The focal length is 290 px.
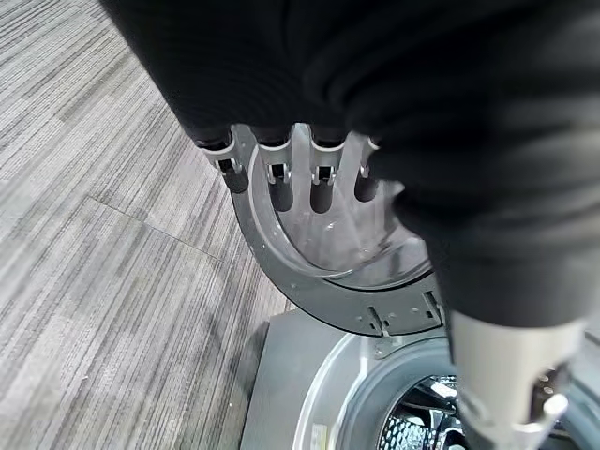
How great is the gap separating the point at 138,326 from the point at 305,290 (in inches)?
11.32

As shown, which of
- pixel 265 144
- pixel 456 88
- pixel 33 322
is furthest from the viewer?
pixel 33 322

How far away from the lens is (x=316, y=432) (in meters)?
0.417

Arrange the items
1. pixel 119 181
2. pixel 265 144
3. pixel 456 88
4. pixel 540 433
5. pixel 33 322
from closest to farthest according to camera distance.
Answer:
1. pixel 456 88
2. pixel 540 433
3. pixel 265 144
4. pixel 33 322
5. pixel 119 181

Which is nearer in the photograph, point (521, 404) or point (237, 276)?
point (521, 404)

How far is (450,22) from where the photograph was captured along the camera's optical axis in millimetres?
41

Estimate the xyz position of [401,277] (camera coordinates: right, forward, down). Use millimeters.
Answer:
(112, 344, 41)

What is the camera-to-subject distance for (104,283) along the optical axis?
0.480m

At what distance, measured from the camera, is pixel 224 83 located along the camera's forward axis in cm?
6.9

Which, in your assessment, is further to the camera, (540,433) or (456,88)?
(540,433)

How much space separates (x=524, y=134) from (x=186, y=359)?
0.579 metres

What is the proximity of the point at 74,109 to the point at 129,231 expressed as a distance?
0.865 feet

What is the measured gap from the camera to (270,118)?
78mm

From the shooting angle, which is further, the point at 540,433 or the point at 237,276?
the point at 237,276

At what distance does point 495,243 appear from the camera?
0.051m

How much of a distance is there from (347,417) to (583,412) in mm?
267

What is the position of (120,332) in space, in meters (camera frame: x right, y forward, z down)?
(-0.297, 0.470, 0.144)

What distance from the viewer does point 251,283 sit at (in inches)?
26.90

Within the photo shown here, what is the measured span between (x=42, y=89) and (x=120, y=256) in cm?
34.4

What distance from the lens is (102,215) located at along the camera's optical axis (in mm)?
519

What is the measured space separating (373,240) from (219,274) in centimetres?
40.6

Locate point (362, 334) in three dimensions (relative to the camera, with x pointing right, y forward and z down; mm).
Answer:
(80, 420, 131)

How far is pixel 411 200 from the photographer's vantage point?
0.204 ft
